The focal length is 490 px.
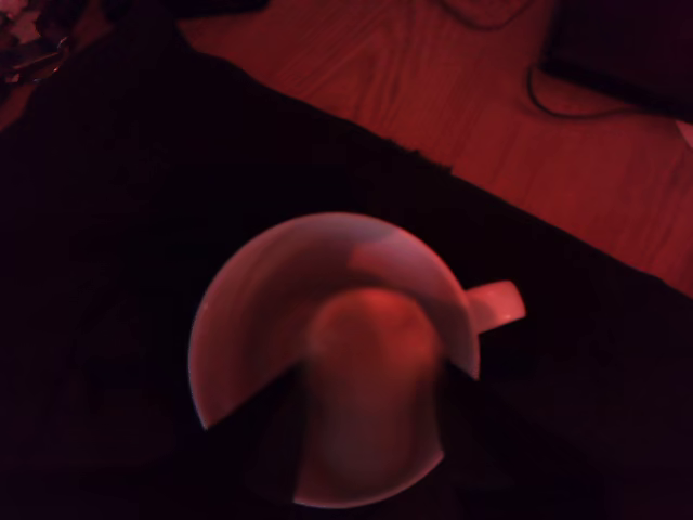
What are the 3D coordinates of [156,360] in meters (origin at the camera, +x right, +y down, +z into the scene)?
(-0.083, 0.041, 0.210)

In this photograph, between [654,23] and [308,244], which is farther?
[654,23]

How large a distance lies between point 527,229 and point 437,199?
4.5cm

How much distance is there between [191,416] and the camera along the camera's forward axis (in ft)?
0.672

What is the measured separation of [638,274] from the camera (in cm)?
23.2

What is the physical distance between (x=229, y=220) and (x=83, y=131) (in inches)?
3.10

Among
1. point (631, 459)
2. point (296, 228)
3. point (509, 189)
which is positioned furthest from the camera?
point (509, 189)

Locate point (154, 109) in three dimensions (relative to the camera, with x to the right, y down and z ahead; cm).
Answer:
(-9.4, -7.4, 23.6)

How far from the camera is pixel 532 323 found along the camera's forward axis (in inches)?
8.78

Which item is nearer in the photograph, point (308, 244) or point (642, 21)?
point (308, 244)

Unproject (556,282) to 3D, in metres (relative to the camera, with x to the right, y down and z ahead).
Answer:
(0.096, 0.008, 0.229)

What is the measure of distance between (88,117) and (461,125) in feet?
0.598

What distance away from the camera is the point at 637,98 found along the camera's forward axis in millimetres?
259

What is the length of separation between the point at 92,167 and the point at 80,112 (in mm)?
28

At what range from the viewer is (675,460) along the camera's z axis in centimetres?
20.8

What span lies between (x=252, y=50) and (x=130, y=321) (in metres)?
0.154

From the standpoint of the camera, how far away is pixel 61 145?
22.5 cm

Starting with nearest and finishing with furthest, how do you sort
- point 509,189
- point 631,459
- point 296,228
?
point 296,228, point 631,459, point 509,189

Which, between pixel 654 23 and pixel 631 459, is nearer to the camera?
pixel 631 459

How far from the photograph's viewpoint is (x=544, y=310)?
0.225 m

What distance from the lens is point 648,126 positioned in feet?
0.854

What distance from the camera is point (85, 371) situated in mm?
207

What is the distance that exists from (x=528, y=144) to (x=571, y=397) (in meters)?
0.126
